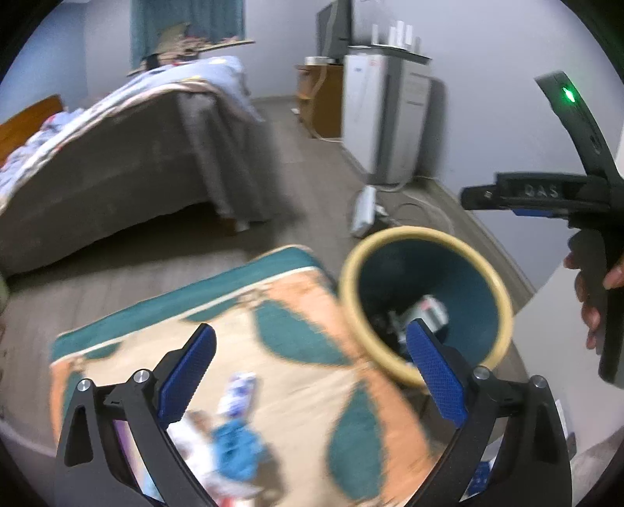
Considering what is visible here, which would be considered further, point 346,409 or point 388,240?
point 388,240

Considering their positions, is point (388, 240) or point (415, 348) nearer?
point (415, 348)

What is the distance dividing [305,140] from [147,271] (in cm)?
118.7

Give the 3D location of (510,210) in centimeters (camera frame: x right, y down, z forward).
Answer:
(62.9, -14.8, 56.1)

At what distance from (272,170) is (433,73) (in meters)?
0.88

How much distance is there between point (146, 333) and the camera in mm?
261

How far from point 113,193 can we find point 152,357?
1.902 ft

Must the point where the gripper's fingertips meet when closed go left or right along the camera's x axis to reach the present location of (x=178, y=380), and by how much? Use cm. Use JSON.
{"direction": "left", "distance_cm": 4.9}

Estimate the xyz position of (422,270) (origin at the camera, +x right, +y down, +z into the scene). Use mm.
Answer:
(200, 25, 406)

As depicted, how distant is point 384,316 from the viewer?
487 mm

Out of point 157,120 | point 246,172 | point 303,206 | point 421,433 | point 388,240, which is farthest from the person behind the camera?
point 303,206

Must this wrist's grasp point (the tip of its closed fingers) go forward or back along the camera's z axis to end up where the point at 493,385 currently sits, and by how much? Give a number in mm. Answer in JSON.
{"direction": "back", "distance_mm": 77}

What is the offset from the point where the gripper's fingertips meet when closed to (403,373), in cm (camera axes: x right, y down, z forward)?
(9.3, 8.3, 8.1)

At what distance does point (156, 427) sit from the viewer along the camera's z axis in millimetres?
42

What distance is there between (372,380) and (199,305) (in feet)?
0.78

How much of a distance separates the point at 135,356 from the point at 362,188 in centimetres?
95.5

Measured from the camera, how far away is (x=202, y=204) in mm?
884

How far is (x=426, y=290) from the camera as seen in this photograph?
0.43m

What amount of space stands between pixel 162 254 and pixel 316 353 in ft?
2.23

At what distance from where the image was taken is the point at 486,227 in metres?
0.68

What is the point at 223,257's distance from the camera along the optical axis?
687mm

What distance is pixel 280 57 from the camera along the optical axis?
2102 millimetres

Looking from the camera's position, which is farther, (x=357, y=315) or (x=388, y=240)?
(x=388, y=240)

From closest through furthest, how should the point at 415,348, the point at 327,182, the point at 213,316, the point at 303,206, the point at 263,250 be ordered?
the point at 415,348, the point at 213,316, the point at 263,250, the point at 303,206, the point at 327,182

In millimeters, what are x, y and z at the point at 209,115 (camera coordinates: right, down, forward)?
(-251, -346, 473)

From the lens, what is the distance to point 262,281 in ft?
1.06

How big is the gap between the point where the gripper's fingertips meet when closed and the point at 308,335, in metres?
0.15
